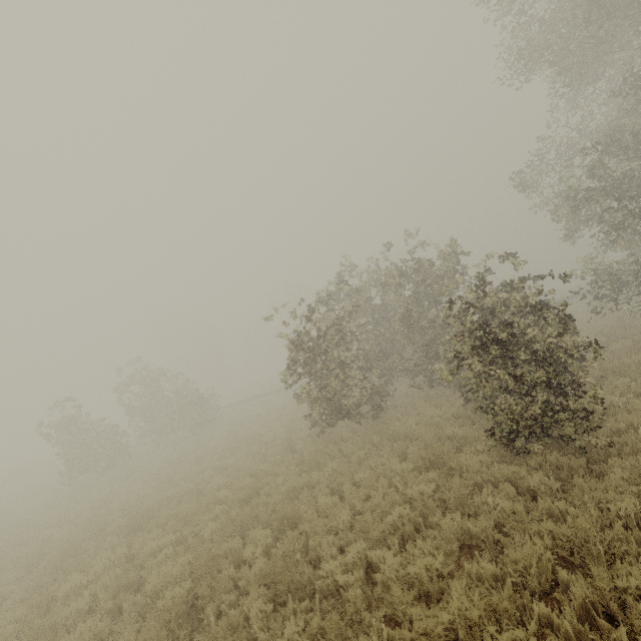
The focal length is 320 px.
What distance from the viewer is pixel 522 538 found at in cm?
504

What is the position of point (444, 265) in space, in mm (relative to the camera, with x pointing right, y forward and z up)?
(5472, 14180, 2415)

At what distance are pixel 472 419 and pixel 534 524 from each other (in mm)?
6171

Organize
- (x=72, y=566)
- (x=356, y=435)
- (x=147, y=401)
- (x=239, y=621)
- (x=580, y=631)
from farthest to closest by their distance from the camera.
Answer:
1. (x=147, y=401)
2. (x=356, y=435)
3. (x=72, y=566)
4. (x=239, y=621)
5. (x=580, y=631)

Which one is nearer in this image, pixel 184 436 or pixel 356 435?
pixel 356 435

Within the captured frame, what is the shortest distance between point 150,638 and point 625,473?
8767 mm

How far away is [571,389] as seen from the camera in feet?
21.1

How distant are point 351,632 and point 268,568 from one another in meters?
2.40

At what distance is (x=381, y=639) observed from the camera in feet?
14.0

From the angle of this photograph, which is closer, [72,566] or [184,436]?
[72,566]

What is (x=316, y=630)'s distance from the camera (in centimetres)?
472

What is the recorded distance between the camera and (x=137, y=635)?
19.5 ft

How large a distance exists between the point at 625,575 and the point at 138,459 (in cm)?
2617

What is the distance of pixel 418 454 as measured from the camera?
8.54 m

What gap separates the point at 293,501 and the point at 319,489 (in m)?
0.79

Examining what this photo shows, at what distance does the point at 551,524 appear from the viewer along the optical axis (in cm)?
496

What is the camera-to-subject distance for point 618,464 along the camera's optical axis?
6.07 meters

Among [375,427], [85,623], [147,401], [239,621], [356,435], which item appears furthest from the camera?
[147,401]

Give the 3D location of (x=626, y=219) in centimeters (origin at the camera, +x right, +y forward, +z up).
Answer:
(1049, 1099, 345)

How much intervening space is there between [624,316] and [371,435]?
51.8ft

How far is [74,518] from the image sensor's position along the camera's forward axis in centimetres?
1315

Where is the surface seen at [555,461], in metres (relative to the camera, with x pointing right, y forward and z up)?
(4.72, 6.45, -2.83)

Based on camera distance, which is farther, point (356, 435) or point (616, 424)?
point (356, 435)
